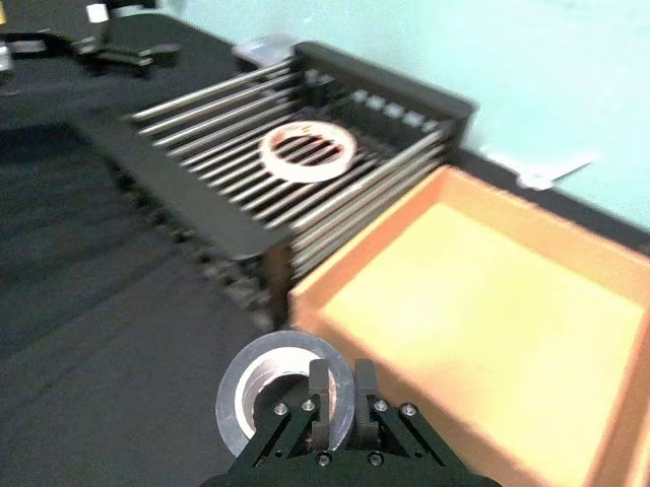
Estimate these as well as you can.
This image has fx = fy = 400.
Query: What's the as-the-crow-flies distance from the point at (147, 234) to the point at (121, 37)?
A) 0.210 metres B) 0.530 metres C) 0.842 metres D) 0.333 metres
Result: B
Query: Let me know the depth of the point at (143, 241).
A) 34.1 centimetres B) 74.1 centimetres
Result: A
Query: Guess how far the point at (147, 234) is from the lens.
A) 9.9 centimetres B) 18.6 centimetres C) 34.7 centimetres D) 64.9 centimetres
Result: C
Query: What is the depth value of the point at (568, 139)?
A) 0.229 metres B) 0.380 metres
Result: B
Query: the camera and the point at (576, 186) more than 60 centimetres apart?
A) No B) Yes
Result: A
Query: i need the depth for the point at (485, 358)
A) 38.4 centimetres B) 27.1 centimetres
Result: B
